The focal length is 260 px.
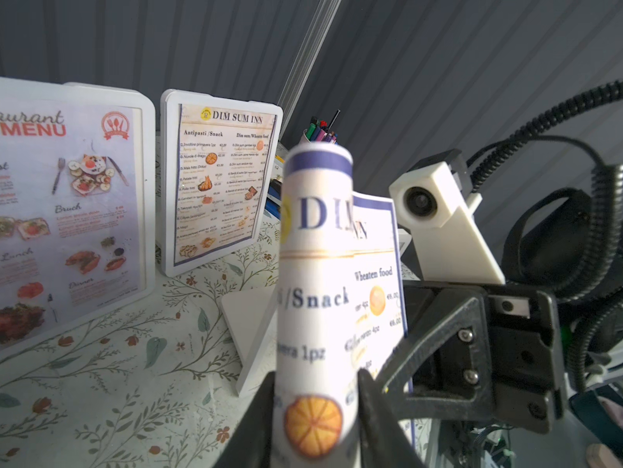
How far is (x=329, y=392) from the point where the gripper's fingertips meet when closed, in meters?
0.031

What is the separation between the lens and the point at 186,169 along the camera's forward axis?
0.969 ft

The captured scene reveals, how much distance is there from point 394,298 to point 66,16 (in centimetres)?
53.6

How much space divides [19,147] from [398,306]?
0.257 m

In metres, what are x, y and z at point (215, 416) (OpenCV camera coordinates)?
(-0.104, 0.185, 0.285)

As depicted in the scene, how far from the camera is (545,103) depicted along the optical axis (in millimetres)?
508

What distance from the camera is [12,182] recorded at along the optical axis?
0.179m

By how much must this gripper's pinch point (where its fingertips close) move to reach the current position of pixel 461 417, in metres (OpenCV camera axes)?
(0.079, 0.042, 0.044)

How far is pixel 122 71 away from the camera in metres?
0.453

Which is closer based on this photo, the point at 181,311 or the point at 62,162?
the point at 62,162

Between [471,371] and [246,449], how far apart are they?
0.442ft

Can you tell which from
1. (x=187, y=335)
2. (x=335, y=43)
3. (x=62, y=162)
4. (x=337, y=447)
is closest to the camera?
(x=337, y=447)

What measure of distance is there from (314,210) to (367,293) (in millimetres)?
63

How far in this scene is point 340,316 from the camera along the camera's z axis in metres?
0.072

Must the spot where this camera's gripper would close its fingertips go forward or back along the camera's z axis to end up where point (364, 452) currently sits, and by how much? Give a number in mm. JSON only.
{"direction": "back", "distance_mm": 24}

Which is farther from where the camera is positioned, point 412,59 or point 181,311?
point 412,59

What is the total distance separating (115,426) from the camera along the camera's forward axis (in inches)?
9.61

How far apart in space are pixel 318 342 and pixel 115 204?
25.3 centimetres

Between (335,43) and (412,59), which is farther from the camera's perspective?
(335,43)

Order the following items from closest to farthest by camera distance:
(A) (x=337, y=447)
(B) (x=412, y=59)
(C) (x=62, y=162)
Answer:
(A) (x=337, y=447)
(C) (x=62, y=162)
(B) (x=412, y=59)

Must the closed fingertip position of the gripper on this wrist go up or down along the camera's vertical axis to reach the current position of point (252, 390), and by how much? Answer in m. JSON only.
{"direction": "down", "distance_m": 0.126}

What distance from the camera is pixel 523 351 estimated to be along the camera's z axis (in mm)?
145

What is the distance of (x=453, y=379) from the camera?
150mm

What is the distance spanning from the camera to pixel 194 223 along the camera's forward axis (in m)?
0.340

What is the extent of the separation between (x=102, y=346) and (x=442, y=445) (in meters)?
0.477

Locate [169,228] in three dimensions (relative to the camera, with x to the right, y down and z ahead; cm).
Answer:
(-16.9, -0.6, 31.4)

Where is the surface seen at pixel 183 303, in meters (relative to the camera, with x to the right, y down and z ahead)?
(-0.166, 0.084, 0.344)
